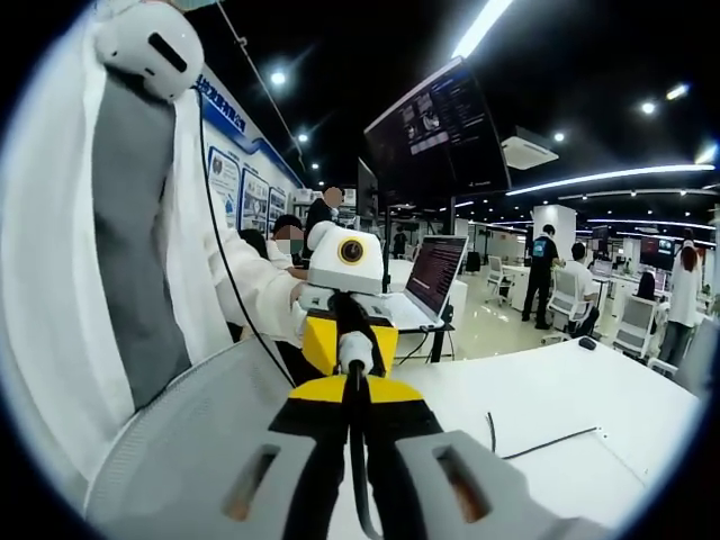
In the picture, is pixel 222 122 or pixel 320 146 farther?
pixel 320 146

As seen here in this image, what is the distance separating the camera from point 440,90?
44.9 cm

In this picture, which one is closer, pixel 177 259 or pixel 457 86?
pixel 177 259

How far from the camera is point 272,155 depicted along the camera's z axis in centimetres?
311.7

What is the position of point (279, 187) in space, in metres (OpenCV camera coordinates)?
(-1.346, -1.409, 3.639)

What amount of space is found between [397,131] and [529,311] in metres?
3.56

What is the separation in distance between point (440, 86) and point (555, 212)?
6.39 m

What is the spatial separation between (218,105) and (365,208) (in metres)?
1.98

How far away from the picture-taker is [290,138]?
3.38 metres

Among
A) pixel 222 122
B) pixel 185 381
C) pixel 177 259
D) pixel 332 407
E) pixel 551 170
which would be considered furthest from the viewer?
pixel 551 170

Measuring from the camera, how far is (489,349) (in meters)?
2.24

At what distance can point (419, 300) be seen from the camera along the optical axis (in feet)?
2.46

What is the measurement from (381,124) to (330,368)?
0.84 m

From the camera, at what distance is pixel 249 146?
7.800ft

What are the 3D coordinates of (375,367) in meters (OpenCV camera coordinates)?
(0.009, 0.059, 0.137)

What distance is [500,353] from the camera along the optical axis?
2115 millimetres

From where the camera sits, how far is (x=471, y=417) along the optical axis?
40.6 cm
